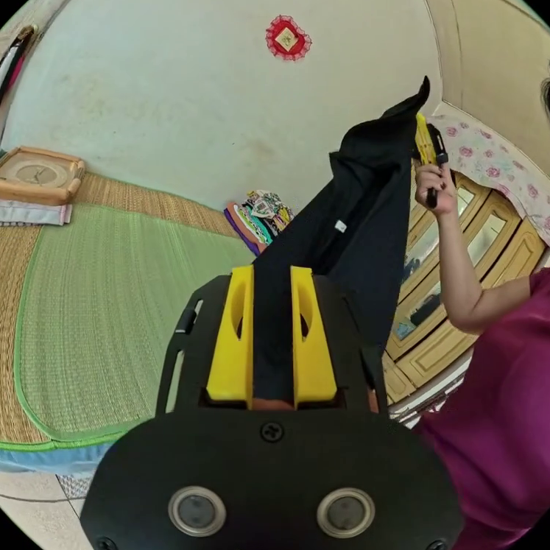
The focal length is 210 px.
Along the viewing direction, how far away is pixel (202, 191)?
146.8 cm.
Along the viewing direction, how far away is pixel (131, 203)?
96.0 cm.
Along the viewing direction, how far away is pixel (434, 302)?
195.8 cm.
